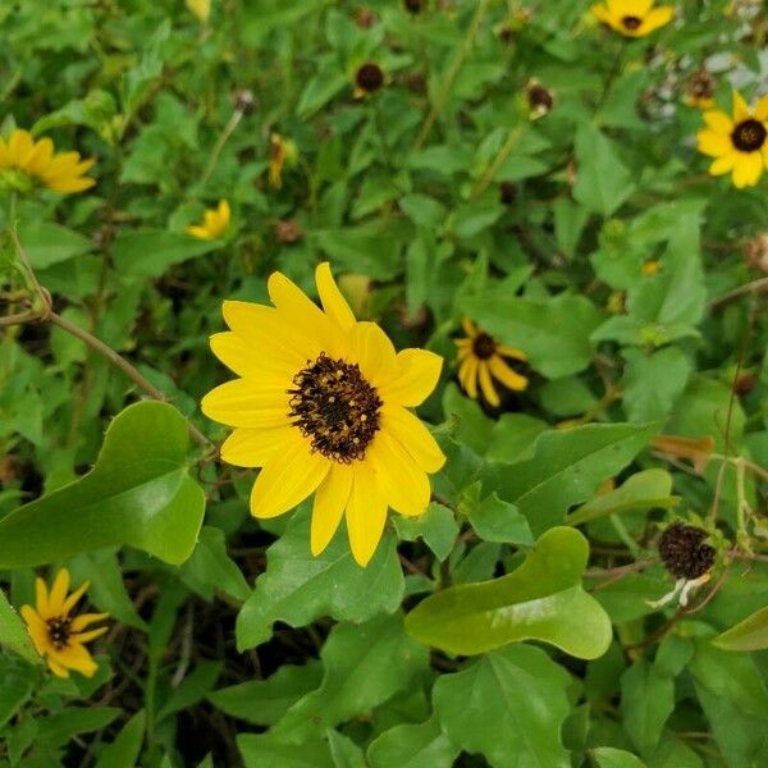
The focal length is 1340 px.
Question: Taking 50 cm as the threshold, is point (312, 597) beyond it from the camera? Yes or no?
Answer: No.

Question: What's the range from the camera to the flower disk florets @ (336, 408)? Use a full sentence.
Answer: The distance from the camera to the flower disk florets @ (336, 408) comes out to 31.4 cm.

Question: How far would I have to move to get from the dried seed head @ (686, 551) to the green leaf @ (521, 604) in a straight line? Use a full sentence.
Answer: The vector from the dried seed head @ (686, 551) to the green leaf @ (521, 604) has a length of 5.3 cm.

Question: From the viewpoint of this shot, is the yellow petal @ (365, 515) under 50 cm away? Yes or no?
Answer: Yes.

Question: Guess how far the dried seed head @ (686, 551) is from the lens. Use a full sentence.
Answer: By my estimate, the dried seed head @ (686, 551) is 34.2 cm from the camera.

